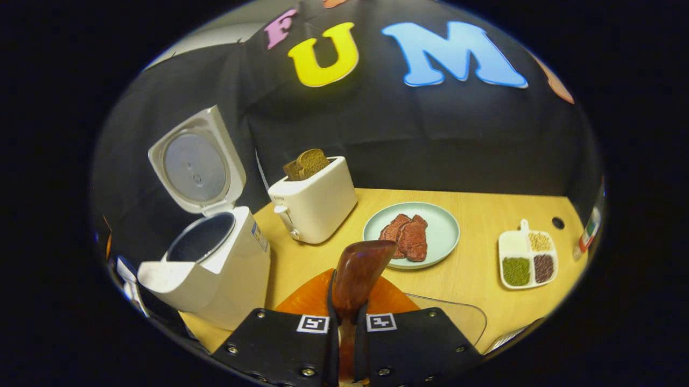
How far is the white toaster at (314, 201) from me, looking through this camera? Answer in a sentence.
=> The picture puts the white toaster at (314, 201) at a depth of 0.363 m.
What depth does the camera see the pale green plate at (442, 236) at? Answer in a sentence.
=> The pale green plate at (442, 236) has a depth from the camera of 0.319 m.
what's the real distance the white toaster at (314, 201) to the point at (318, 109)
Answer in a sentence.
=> From the white toaster at (314, 201) to the point at (318, 109) it is 0.405 m.
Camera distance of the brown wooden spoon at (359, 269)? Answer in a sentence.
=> The depth of the brown wooden spoon at (359, 269) is 0.081 m.
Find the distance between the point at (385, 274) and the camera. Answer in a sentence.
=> The distance from the camera to the point at (385, 274) is 0.288 m.
